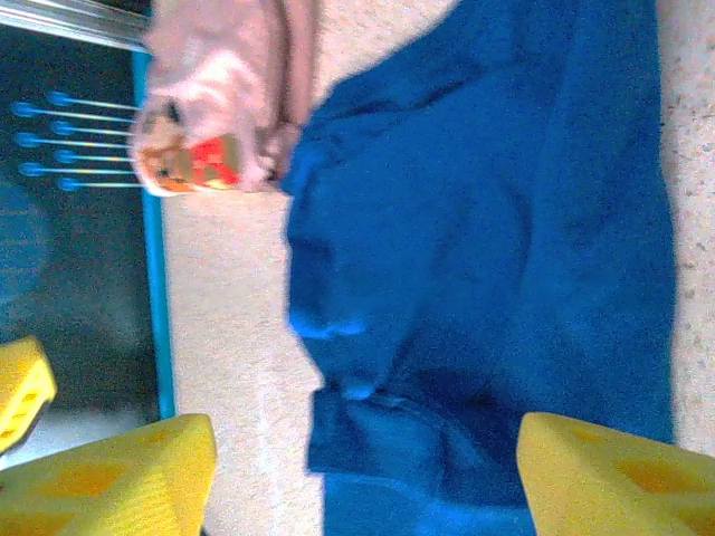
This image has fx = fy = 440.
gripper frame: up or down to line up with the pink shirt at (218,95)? up
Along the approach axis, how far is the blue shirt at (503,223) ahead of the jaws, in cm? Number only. 14.0
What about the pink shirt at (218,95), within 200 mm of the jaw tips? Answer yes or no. No
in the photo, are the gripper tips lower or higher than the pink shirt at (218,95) Lower
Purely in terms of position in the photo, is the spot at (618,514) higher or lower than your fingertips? Lower
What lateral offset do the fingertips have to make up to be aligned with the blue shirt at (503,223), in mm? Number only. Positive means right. 70
